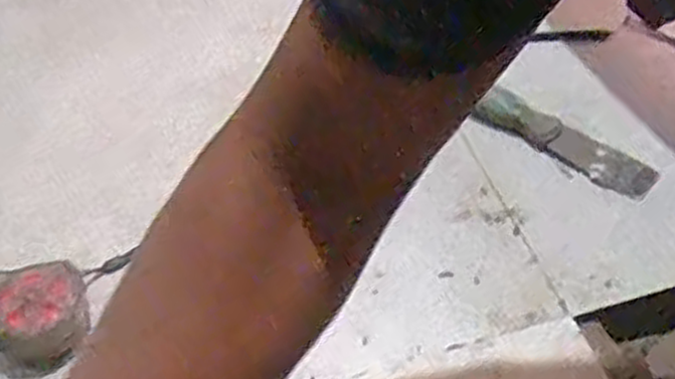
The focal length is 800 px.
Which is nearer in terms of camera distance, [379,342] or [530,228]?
[379,342]

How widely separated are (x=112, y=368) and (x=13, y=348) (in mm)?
237

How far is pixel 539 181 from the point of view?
0.636 m

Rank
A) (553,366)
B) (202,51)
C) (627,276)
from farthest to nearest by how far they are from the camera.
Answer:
(202,51)
(627,276)
(553,366)

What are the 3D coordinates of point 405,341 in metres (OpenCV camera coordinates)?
(0.047, 0.104, 0.547)

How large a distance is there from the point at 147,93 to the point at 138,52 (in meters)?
0.040

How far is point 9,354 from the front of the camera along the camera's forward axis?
0.528m

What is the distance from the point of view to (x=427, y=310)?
1.847 ft

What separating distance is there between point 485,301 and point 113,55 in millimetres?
380

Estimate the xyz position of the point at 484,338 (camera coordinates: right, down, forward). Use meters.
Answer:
(0.100, 0.102, 0.547)

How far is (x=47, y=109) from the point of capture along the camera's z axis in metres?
0.684

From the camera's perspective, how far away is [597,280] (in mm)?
576

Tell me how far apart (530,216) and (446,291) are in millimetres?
97

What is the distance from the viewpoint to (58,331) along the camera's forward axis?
0.533 m

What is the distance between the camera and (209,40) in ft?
2.422

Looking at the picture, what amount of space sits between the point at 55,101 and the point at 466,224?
0.363 meters

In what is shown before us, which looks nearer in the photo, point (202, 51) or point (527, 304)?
point (527, 304)

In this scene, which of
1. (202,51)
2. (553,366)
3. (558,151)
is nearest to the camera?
(553,366)

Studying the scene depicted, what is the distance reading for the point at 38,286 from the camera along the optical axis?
54.3cm

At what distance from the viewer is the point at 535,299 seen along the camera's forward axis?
1.866ft

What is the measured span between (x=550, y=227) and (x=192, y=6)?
1.193 ft

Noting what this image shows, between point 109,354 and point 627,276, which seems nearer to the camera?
point 109,354

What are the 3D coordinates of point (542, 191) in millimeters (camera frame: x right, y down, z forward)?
(161, 2, 631)
